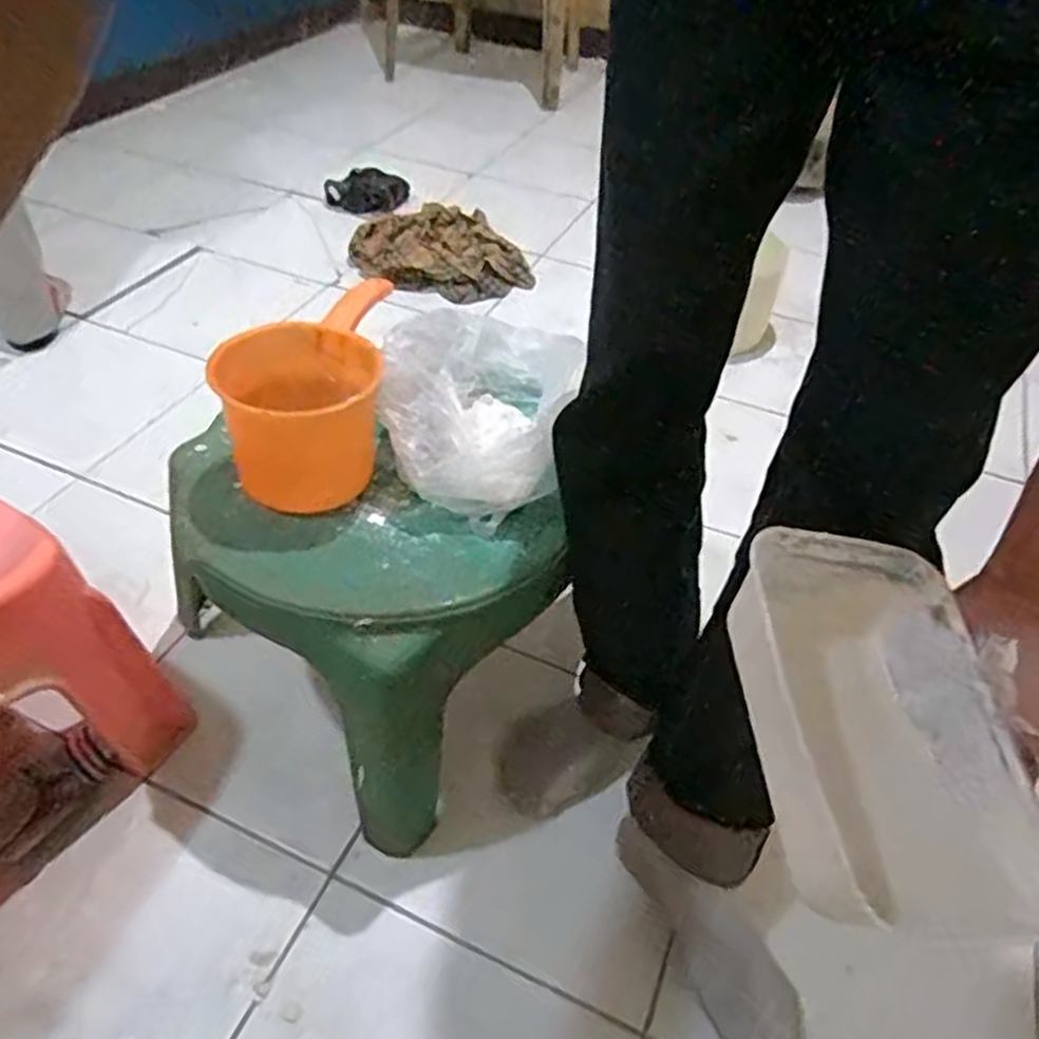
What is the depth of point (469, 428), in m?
0.67
